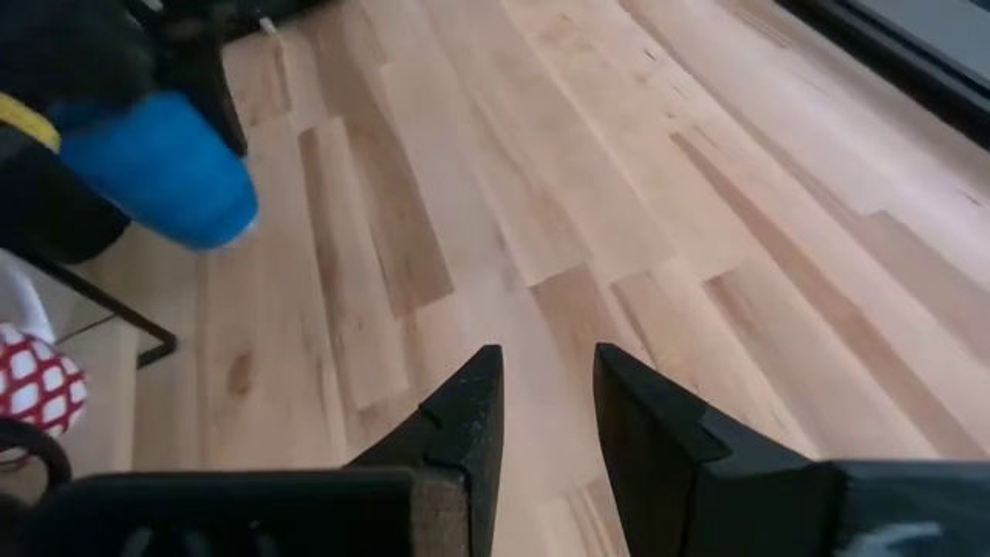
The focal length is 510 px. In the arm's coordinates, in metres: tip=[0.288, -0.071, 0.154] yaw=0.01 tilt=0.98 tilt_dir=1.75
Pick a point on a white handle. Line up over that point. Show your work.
White handle: at (36, 325)
Spot straight below the gripper: (609, 507)
Error right in the picture ≈ -0.307 m
Error up in the picture ≈ 0.093 m
Picture right, in the arm's axes = (cos(yaw), sin(yaw)) = (cos(0.01), sin(0.01)) = (1.000, 0.010)
Picture up, in the arm's axes = (-sin(yaw), cos(yaw)) = (-0.010, 1.000)
Move = error right * picture right + error up * picture up = -0.307 * (1.000, 0.010) + 0.093 * (-0.010, 1.000) = (-0.308, 0.090) m
Goal = tip + move = (0.288, -0.071) + (-0.308, 0.090) = (-0.020, 0.019) m
Length of the move = sqrt((-0.308)^2 + 0.090^2) = 0.321 m
Lined up before the move (within 0.02 m)? 0.321 >= 0.02, so no
